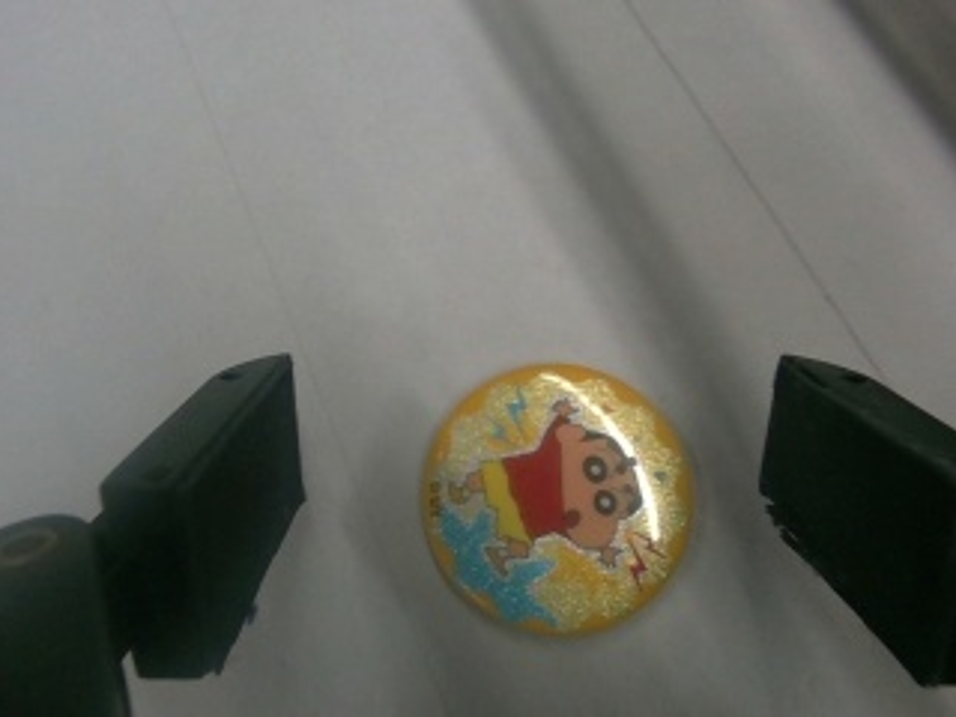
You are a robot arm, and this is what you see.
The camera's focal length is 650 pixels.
Is the round yellow glittery badge located at (560, 479)'s width under 6.7 cm? (yes/no) -> yes
